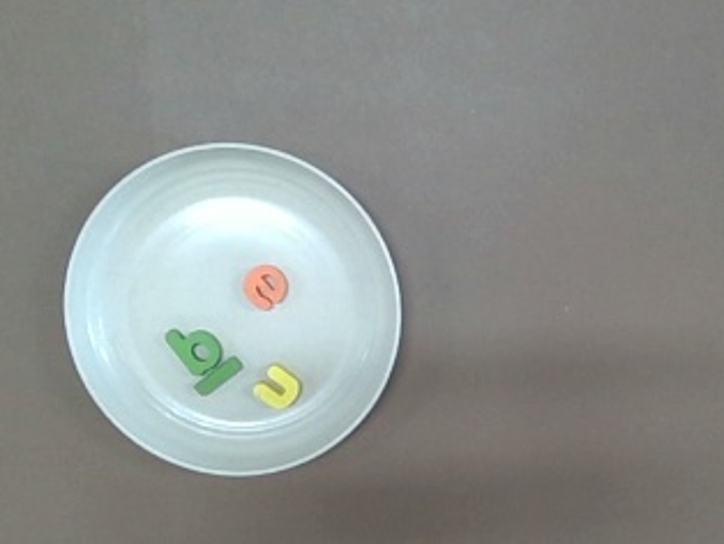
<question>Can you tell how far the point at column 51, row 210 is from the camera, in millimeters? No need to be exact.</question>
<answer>Roughly 558 millimetres.</answer>
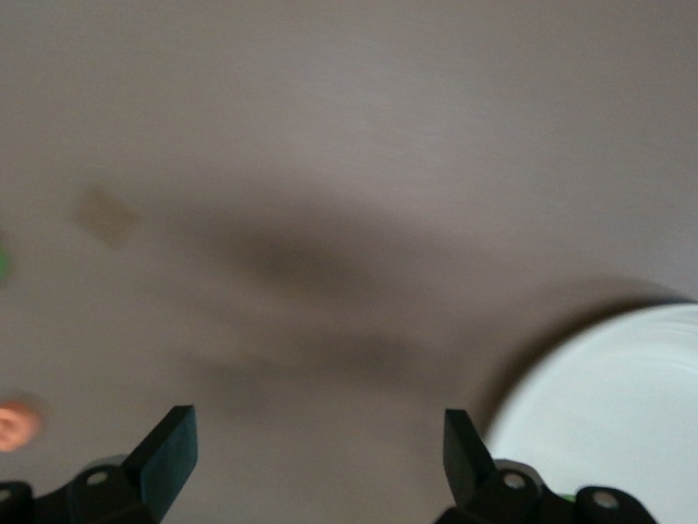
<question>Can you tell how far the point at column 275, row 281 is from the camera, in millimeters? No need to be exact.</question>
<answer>Roughly 225 millimetres.</answer>
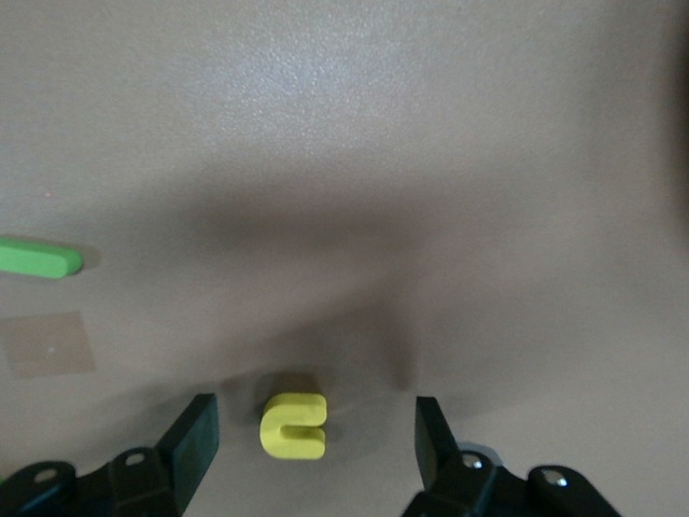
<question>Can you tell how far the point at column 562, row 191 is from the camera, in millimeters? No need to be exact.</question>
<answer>Roughly 142 millimetres.</answer>
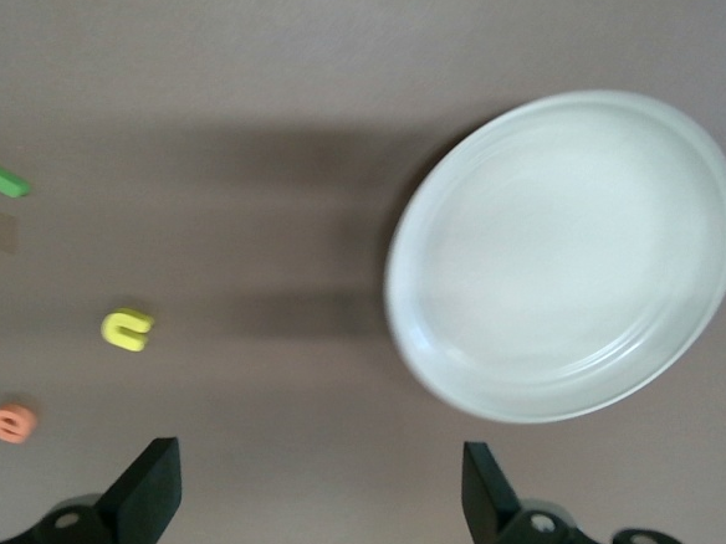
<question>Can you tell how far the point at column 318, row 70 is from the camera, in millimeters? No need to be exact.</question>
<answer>Roughly 249 millimetres.</answer>
